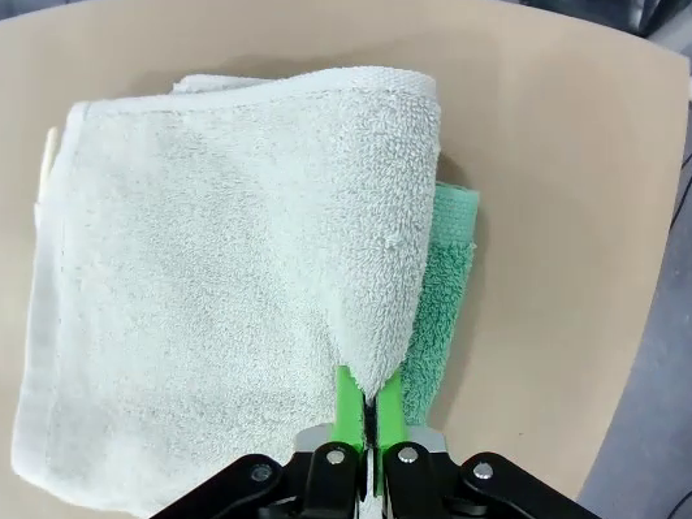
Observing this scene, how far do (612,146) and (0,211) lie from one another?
1.174 feet

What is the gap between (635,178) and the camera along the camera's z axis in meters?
0.17

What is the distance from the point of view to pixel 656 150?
0.16 metres

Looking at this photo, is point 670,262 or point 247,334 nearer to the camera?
point 247,334

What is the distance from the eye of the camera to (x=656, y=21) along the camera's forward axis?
2.079 ft

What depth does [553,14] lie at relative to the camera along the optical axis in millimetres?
166

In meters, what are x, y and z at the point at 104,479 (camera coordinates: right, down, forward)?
(-0.104, 0.093, 0.169)

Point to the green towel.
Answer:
(446,295)

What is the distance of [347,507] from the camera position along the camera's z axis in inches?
3.21

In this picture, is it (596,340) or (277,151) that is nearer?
(277,151)

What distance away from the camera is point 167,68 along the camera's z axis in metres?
0.21

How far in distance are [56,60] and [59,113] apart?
0.04 metres

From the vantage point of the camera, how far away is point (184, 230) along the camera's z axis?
0.544 feet

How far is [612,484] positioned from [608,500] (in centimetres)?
5.7

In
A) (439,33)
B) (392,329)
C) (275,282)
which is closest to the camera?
(392,329)

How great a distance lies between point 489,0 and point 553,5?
0.87 m

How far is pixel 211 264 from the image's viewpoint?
6.42 inches

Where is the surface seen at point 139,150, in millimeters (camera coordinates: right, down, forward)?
(-81, -44, 171)
